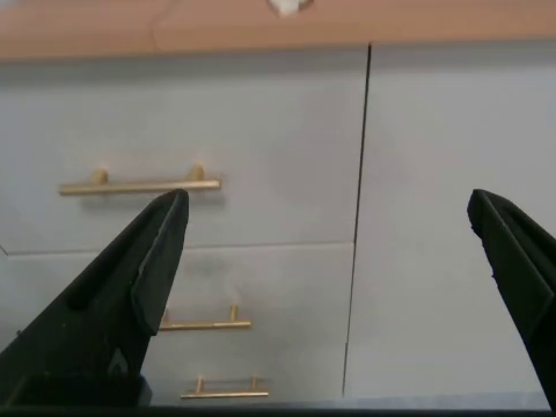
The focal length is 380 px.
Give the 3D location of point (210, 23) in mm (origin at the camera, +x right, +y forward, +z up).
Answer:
(-43, 245, 119)

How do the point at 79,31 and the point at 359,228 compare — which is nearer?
the point at 79,31

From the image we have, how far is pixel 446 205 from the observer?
0.36 meters

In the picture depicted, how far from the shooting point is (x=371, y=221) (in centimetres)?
37.4

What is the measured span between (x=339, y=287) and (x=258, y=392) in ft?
0.98

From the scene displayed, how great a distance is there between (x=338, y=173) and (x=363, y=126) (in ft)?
0.17

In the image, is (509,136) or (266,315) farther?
(266,315)

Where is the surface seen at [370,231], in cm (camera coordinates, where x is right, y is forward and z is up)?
(9.5, 38.4, -2.3)

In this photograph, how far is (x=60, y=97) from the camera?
28.5 centimetres

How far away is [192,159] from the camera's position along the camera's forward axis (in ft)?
1.06

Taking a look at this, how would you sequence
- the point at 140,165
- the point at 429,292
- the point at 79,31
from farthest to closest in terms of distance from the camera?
the point at 429,292
the point at 140,165
the point at 79,31

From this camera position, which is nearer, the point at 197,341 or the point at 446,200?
the point at 446,200

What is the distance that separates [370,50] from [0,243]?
1.316ft

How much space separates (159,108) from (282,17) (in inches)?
4.45

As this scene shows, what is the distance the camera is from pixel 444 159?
1.040ft

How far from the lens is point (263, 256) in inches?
16.30

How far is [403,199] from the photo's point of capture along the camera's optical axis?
0.35m

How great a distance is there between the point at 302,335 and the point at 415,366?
0.23 m

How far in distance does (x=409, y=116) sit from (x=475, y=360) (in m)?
0.52

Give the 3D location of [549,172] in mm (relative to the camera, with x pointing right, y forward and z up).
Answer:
(246, 325, 33)

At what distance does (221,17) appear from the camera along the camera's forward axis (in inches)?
9.87

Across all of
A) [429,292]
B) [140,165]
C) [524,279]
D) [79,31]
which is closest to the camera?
[524,279]

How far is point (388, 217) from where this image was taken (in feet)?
1.21
